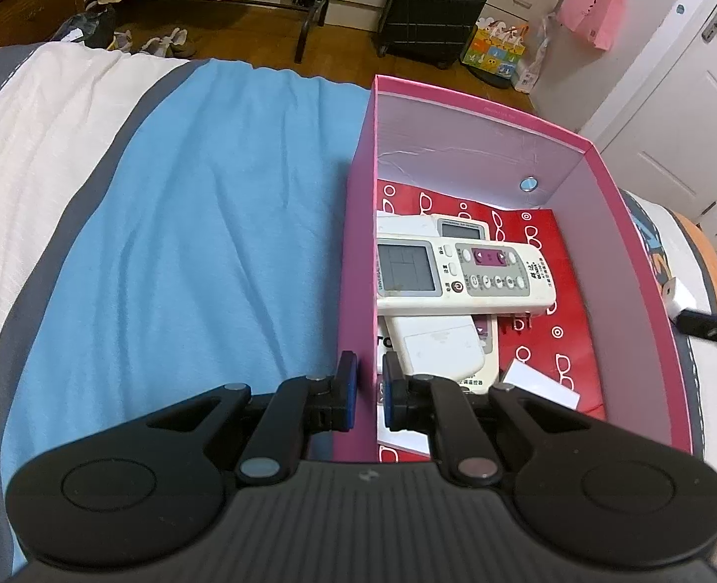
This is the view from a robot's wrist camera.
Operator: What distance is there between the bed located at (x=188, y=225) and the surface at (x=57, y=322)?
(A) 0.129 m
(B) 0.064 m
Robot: A
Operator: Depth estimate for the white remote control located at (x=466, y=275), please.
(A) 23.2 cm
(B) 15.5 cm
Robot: A
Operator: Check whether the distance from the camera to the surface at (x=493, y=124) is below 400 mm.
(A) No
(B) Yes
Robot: B
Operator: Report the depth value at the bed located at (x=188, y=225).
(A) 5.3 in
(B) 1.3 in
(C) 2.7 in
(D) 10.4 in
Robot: D
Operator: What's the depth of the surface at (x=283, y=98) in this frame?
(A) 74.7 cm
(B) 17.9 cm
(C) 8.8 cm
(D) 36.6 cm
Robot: D
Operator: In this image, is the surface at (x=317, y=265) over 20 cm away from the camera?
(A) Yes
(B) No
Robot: A
